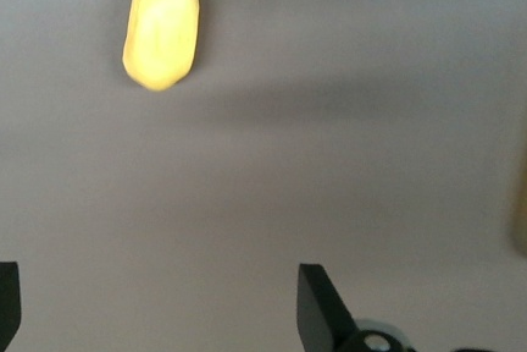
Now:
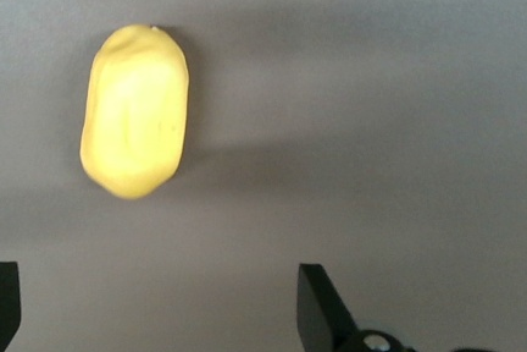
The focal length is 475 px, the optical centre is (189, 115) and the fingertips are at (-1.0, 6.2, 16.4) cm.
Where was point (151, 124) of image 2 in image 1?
[176, 40]
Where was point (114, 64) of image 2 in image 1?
out of view
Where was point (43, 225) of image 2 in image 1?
[94, 112]
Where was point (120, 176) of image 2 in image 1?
[150, 74]
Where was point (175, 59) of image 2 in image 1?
out of view
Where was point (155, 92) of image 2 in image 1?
[178, 16]
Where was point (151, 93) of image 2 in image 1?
[176, 17]
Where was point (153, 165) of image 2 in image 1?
[174, 66]
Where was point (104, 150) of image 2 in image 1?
[140, 55]
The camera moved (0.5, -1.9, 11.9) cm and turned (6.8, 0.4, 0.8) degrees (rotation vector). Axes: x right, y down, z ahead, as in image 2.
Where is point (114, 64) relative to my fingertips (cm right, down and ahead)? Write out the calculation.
In image 1: out of view, so can't triangulate
Depth ~ 23.4 cm
Right of the camera = (x - centre x) * depth / focal length = (114 - 189) * 23.4 / 475 = -3.7 cm
Down from the camera = (y - centre y) * depth / focal length = (64 - 115) * 23.4 / 475 = -2.5 cm
From the fingertips = (right, down, depth) - fingertips = (-3.7, -2.5, 23.4) - (-1.0, 6.2, 16.4) = (-2.7, -8.7, 7.0) cm
Between the fingers? no
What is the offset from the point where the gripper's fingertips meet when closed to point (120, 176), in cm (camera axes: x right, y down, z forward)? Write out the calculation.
In image 1: (150, 74)
Lens distortion: small
Without the rotation = (150, 74) rotated by (-6.8, -0.4, -0.8) degrees = (147, 131)
Parallax in y = 131 - 176 = -45 px
Pixels from centre = 131 - 115 = 16 px
Depth = (focal length * move down - pixels from centre * move ahead) / parallax = (475 * (-1.9) - 16 * 11.9) / (-45) = (-902.5 - 190.4) / (-45) = -1092.9 / (-45) = 24.3 cm
Right of the camera = (x - centre x) * depth / focal length = (120 - 189) * 24.3 / 475 = -3.5 cm
Down from the camera = (y - centre y) * depth / focal length = (176 - 115) * 24.3 / 475 = 3.1 cm
From the fingertips = (right, down, depth) - fingertips = (-3.5, 3.1, 24.3) - (-1.0, 6.2, 16.4) = (-2.5, -3.1, 7.9) cm
Between the fingers? no
